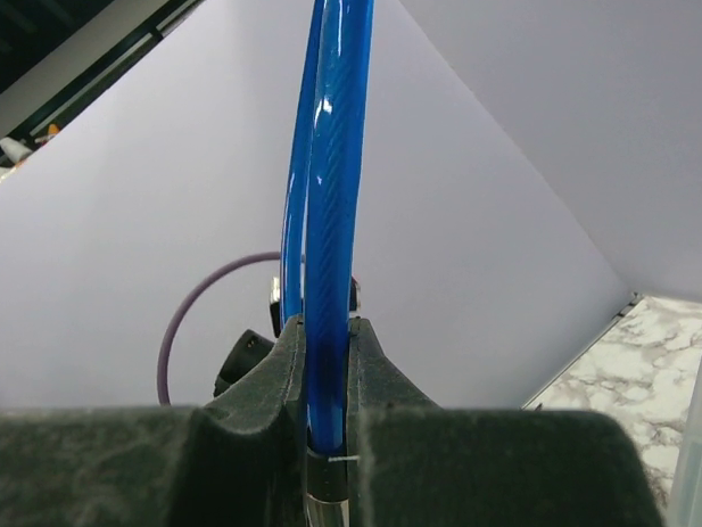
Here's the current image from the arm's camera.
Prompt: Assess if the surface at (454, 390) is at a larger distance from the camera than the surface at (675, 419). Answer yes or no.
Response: yes

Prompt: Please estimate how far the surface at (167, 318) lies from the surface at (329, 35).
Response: I get 0.778 m.

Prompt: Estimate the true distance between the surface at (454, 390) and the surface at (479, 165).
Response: My estimate is 0.438 m.

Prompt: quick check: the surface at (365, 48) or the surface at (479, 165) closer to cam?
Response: That would be the surface at (365, 48).

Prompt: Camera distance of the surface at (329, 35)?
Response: Approximately 0.099 m.

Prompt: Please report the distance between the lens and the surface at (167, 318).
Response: 0.792 m.

